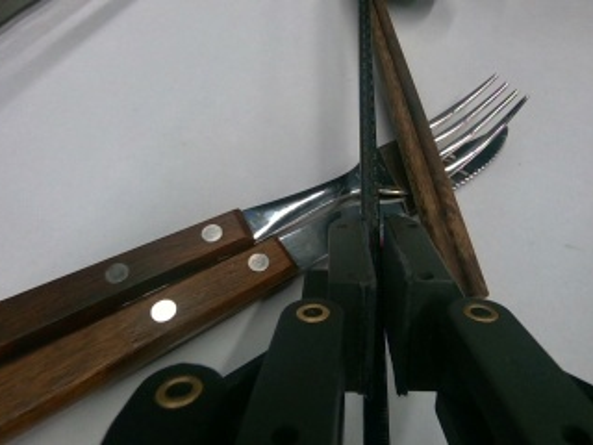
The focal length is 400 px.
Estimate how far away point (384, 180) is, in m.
0.139
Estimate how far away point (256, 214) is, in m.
0.124
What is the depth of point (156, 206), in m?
0.131
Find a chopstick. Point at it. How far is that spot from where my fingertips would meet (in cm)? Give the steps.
Where the fingertips would meet: at (369, 249), depth ≈ 11.4 cm
Chopstick: at (428, 180), depth ≈ 13.3 cm
Ahead = object depth - fingertip depth = 13.3 - 11.4 = 1.9 cm
Right of the fingertips ≈ 2.1 cm
Down from the fingertips ≈ -2.1 cm
Distance = √(ahead² + right² + down²) = √(1.9² + 2.1² + (-2.1)²) = 3.5 cm
